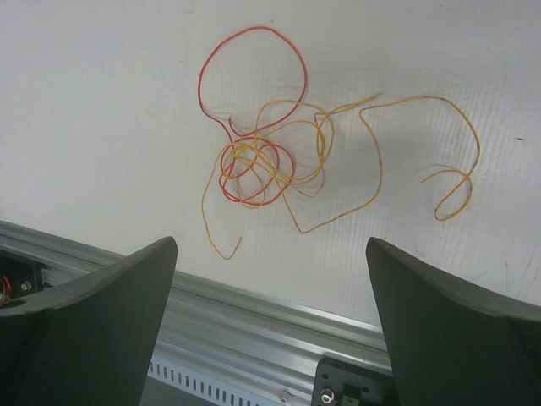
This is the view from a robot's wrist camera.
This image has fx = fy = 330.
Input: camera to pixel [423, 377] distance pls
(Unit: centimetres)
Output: From the viewpoint of this photo, pixel [423, 377] is 9.5 centimetres away.
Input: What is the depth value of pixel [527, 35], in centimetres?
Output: Pixel [527, 35] is at a depth of 22.7 centimetres.
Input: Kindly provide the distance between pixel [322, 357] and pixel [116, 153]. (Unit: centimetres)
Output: The vector from pixel [322, 357] to pixel [116, 153] has a length of 31.5 centimetres.
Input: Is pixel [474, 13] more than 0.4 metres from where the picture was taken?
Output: no
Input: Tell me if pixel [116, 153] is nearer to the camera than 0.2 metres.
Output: no
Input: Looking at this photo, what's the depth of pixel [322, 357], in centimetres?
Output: From the lens, pixel [322, 357] is about 33.7 centimetres away.
